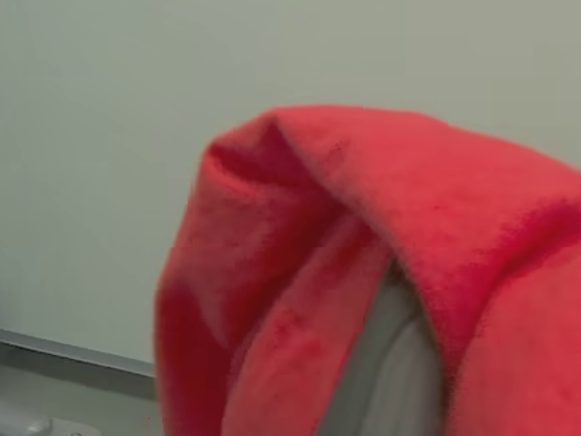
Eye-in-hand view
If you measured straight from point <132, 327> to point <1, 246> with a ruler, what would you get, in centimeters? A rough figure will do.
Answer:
Roughly 18 cm
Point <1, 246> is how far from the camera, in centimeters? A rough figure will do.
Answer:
Roughly 87 cm
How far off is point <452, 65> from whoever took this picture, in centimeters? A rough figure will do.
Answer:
Roughly 56 cm
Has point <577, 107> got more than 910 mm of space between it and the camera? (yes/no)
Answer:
No
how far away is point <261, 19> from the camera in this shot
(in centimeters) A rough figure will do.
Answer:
Roughly 62 cm
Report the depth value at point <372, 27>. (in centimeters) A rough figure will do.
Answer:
Roughly 58 cm
